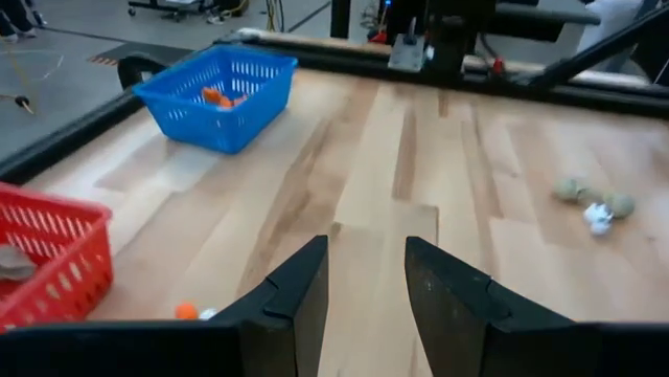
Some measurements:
nearer item, pixel (364,208) vs pixel (249,120) = pixel (364,208)
nearer item, pixel (470,245) vs pixel (122,113) = pixel (470,245)
nearer item, pixel (179,253) vs pixel (395,213) = pixel (179,253)
pixel (8,158) distance from viewpoint (mm) = 294
Euclidean pixel (249,120)–pixel (122,113) (mm) = 163
